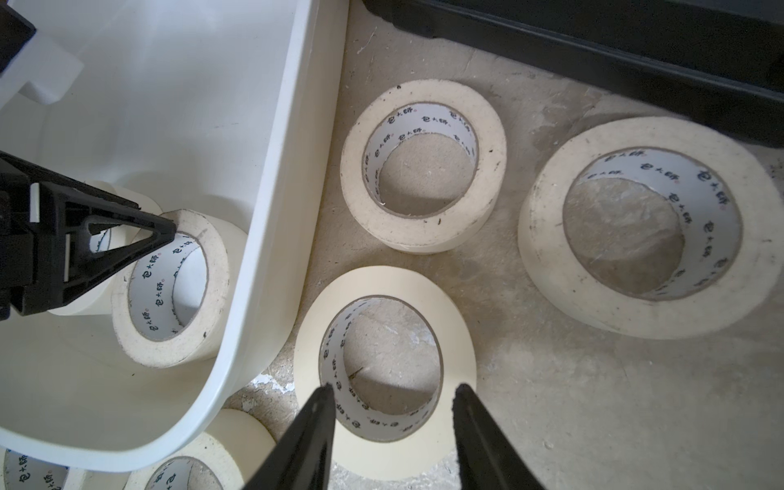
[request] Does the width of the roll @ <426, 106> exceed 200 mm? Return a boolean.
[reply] false
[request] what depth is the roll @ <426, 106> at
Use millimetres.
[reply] approx. 198 mm
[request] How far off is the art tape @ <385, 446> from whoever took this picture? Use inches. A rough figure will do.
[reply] approx. 6 in
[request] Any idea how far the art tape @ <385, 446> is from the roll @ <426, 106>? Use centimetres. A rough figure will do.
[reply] approx. 21 cm
